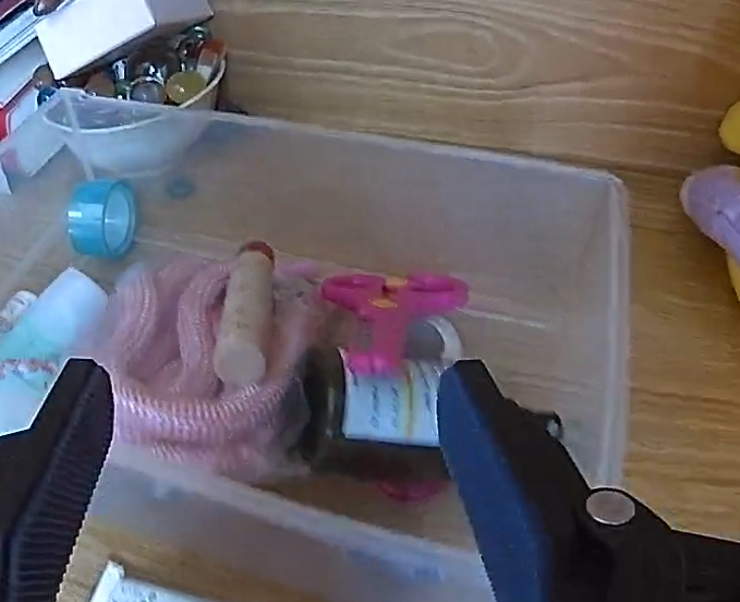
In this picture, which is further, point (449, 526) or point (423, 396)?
point (449, 526)

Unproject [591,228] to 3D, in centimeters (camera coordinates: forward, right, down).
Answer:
(25.8, 8.9, -2.7)

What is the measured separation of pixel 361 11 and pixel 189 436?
25.8 cm

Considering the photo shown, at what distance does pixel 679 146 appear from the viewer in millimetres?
352

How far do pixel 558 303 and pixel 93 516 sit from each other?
20.9cm

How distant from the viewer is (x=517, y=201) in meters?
0.260

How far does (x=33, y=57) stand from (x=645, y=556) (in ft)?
1.230

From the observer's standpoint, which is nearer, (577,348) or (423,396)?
(423,396)

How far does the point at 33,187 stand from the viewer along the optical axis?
0.918 ft

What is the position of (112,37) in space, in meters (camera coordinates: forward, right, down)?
(0.300, -0.127, -0.131)

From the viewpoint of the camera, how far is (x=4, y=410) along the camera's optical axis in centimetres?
17.4

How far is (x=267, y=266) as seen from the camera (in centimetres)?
24.0

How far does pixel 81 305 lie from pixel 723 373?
26.8 cm

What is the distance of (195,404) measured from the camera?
0.178m

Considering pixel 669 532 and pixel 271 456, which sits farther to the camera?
pixel 271 456

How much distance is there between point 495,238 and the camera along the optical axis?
0.276m

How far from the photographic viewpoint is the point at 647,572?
7.1 cm

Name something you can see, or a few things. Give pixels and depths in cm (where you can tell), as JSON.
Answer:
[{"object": "dark bottle", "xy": [372, 408], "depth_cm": 18.6}, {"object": "wooden stick", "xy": [246, 315], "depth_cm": 21.0}, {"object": "pink rope", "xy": [176, 359]}, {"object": "clear plastic bin", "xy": [611, 272]}]
